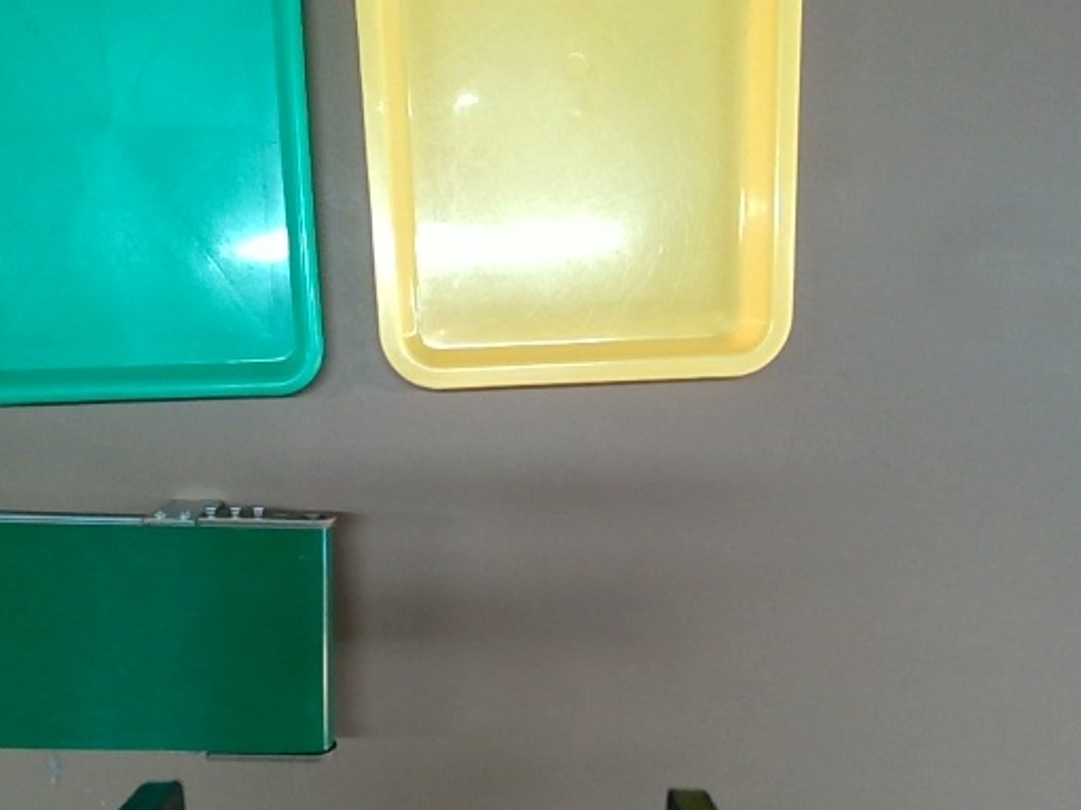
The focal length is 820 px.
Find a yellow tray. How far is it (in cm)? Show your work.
Location: (582, 159)
Edge pixels: (371, 194), (792, 194)
Size in the image = 792 - 371 = 421 px
Physical size ≈ 26.4 cm
Depth = focal length × physical size / size in the image = 820 × 26.4 / 421 = 51.4 cm
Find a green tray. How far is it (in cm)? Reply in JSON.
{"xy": [104, 178], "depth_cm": 51.7}
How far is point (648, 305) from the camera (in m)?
0.546
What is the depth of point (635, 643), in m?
0.591
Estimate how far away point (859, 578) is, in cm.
58.6
